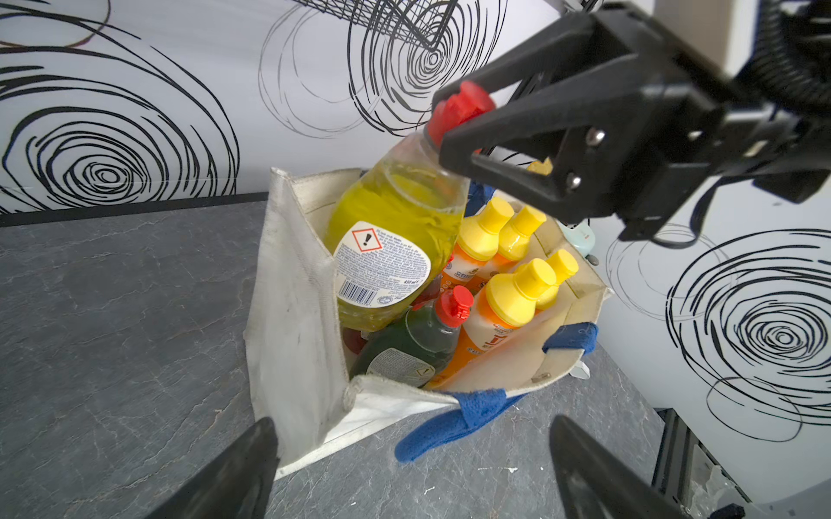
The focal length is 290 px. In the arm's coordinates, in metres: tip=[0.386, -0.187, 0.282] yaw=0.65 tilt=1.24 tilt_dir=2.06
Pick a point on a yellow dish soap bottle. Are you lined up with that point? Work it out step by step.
Yellow dish soap bottle: pixel (396, 234)
Where the gripper would land if it went straight down: (287, 503)
Error right in the picture ≈ -0.002 m
Error up in the picture ≈ 0.103 m
Picture right, in the arm's axes = (cos(yaw), sin(yaw)) = (cos(0.65), sin(0.65)) = (0.796, 0.605)
Picture up, in the arm's axes = (-sin(yaw), cos(yaw)) = (-0.605, 0.796)
Move = error right × picture right + error up × picture up = -0.002 × (0.796, 0.605) + 0.103 × (-0.605, 0.796) = (-0.064, 0.081) m
Target = tip + move = (0.386, -0.187) + (-0.064, 0.081) = (0.322, -0.106) m
Distance to move = √((-0.064)² + 0.081²) = 0.103 m
Lined up (within 0.02 m)? 0.103 ≥ 0.02, so no
